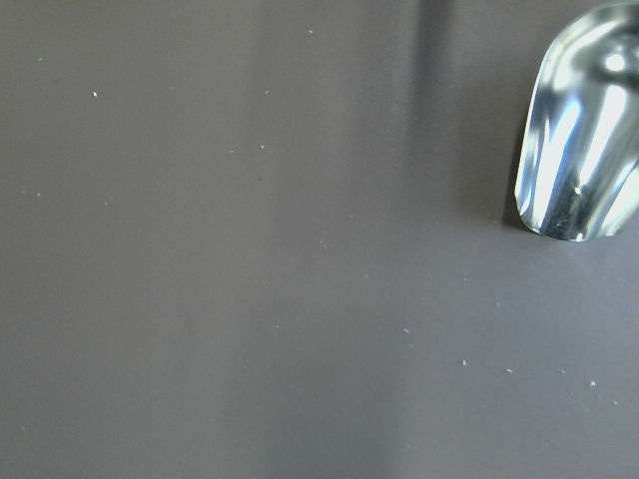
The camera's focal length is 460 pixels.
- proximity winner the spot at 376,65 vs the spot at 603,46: the spot at 603,46
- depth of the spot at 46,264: 14.0 in
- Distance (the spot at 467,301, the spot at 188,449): 8.6 in
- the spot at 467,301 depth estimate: 12.2 in
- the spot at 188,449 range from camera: 12.8 in
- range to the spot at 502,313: 12.1 in
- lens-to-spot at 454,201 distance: 12.6 in
